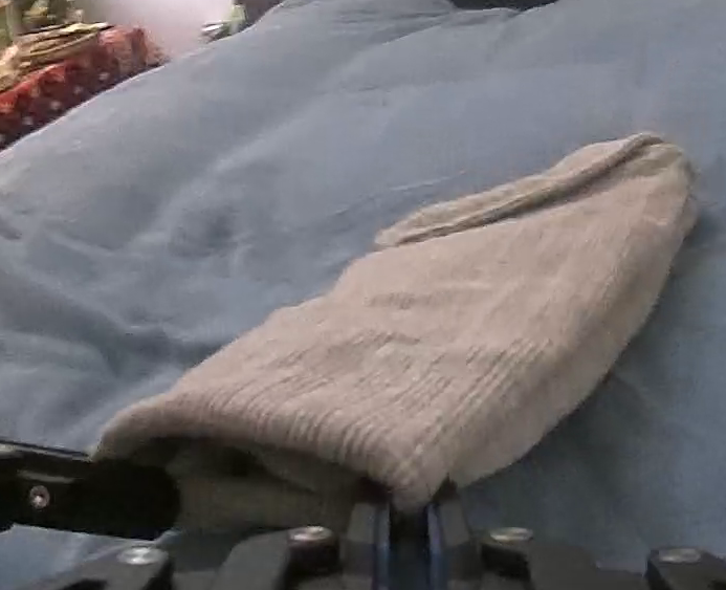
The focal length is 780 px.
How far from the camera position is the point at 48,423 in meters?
0.27

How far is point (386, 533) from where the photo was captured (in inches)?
4.49

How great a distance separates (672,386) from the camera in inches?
8.45

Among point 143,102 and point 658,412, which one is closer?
point 658,412

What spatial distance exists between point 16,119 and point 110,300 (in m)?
1.37

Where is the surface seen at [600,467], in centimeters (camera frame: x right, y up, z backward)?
(6.3, -4.6, -19.7)

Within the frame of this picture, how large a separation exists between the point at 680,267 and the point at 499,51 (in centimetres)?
44.3

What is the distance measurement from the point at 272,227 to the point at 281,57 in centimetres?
41.5

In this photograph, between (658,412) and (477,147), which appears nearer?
(658,412)

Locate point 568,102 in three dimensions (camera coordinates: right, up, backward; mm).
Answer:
(131, 126, -485)

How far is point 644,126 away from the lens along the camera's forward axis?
0.41 m

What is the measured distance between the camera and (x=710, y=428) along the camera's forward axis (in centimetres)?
19.5

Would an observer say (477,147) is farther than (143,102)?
No

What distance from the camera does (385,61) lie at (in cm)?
72.3

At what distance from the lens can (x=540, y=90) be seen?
52.6 cm

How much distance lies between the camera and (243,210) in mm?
471

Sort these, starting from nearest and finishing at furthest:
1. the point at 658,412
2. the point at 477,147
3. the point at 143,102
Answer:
the point at 658,412
the point at 477,147
the point at 143,102

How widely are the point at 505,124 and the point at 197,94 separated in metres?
0.35

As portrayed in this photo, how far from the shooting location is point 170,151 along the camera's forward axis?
58.9 centimetres

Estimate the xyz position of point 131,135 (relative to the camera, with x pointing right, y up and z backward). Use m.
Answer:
(-0.196, 0.134, -0.632)

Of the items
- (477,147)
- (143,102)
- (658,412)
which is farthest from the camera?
(143,102)

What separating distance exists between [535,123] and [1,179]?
0.45m

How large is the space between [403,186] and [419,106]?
14.7cm
